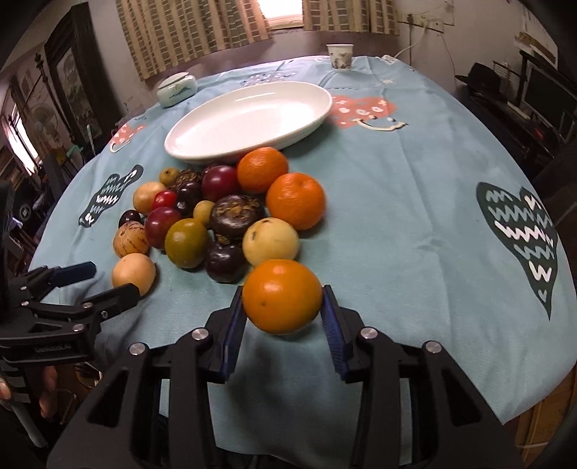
The estimated distance from the bench at x=415, y=217 to the pale round fruit at x=271, y=238 is 4.8 inches.
Along the camera's viewing axis, the white plate at x=249, y=119 is 12.5 inches out.
The distance from the camera to the surface at x=356, y=118 is 11.2 inches.
From where the picture was taken, the surface at x=334, y=134 is about 10.3 inches away.
From where the picture was taken, the bench at x=415, y=217 is about 6.4 inches away.
